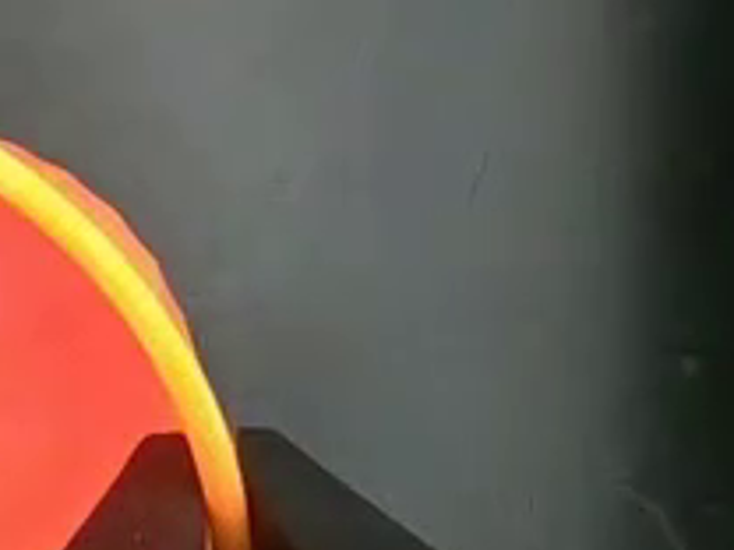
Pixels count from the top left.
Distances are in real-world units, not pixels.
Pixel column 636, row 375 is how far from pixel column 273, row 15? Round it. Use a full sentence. The Euclidean distance from pixel column 273, row 15 to pixel column 636, row 375 measures 11 centimetres.
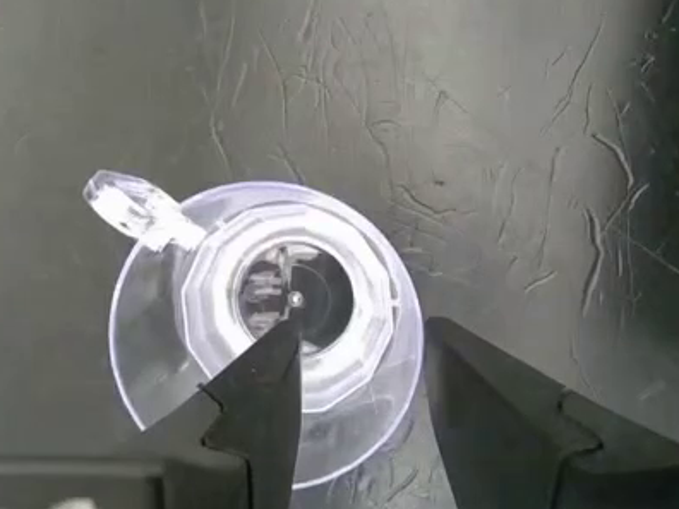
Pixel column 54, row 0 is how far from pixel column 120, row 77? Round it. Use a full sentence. The Euclidean distance from pixel column 120, row 77 to pixel column 54, row 0 measures 4 centimetres.
